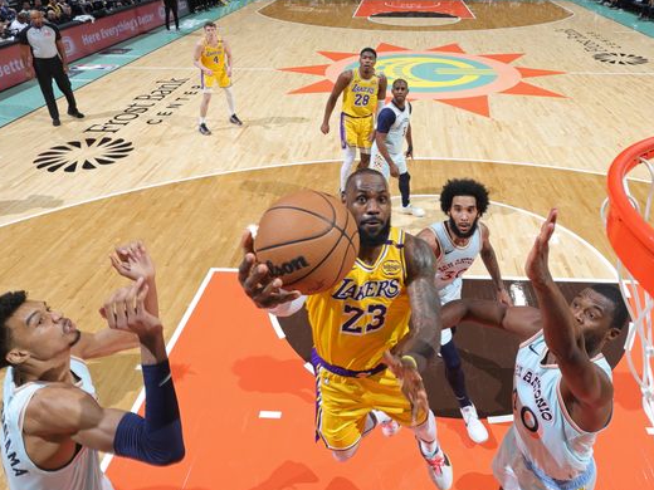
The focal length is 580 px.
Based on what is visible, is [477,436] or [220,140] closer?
[477,436]

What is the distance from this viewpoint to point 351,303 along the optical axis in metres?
2.88

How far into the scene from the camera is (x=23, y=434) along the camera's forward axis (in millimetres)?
2075

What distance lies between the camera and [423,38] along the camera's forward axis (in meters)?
16.8

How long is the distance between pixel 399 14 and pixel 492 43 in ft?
20.1

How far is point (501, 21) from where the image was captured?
63.1 ft

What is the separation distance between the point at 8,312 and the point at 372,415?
2.14 metres

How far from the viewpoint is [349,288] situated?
2859 mm

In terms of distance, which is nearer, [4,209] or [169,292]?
[169,292]

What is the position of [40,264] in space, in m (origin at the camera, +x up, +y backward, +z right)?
(-0.20, -6.27, -2.95)

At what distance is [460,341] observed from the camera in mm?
4814

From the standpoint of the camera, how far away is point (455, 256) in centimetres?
387

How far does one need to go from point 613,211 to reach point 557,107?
9.57 meters

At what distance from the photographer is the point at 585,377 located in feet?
6.47

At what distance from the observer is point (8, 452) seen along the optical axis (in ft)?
6.93

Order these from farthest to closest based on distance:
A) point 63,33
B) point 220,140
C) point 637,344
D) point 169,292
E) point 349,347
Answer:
point 63,33 → point 220,140 → point 169,292 → point 637,344 → point 349,347

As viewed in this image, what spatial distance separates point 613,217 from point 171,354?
3.74 m

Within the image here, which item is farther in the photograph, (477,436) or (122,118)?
(122,118)

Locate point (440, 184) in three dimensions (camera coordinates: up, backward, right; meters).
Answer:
(0.83, -7.73, 1.55)

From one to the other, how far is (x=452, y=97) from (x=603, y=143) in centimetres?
338

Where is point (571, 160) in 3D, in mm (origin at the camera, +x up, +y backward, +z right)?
(1264, -8343, 3648)

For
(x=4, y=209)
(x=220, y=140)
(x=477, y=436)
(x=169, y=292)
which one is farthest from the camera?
(x=220, y=140)

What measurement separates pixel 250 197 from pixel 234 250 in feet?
4.35
